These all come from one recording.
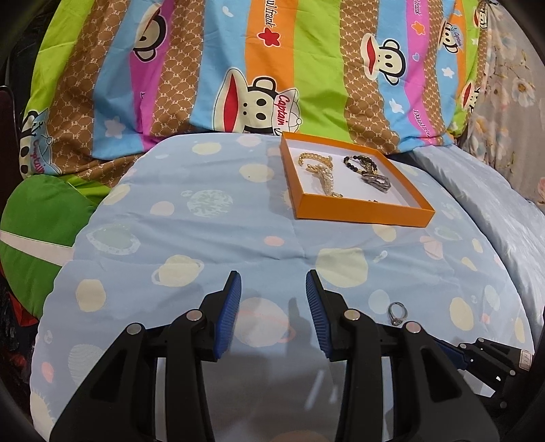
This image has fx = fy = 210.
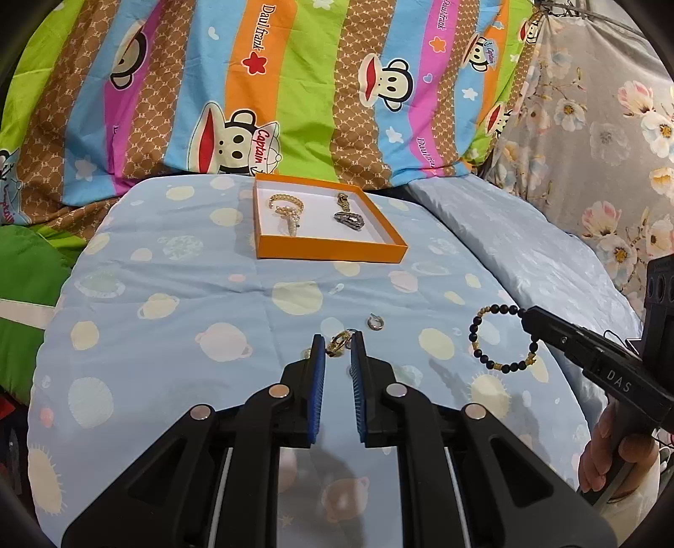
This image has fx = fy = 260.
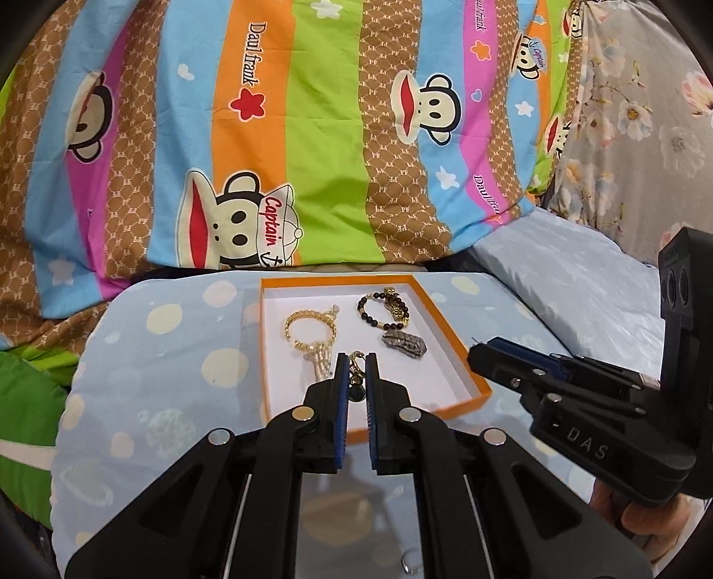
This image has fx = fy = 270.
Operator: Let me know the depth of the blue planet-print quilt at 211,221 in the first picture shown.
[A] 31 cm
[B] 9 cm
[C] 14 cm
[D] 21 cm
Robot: [D] 21 cm
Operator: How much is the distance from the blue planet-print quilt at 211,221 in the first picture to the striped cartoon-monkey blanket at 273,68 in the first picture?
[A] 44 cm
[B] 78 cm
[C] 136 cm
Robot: [A] 44 cm
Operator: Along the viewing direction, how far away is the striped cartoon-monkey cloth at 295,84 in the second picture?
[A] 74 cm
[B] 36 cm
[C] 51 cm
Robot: [C] 51 cm
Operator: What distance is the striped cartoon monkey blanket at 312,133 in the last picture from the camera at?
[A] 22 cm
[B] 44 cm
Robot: [B] 44 cm
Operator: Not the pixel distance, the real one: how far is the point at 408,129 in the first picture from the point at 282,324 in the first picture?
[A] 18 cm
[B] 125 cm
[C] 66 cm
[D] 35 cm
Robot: [C] 66 cm
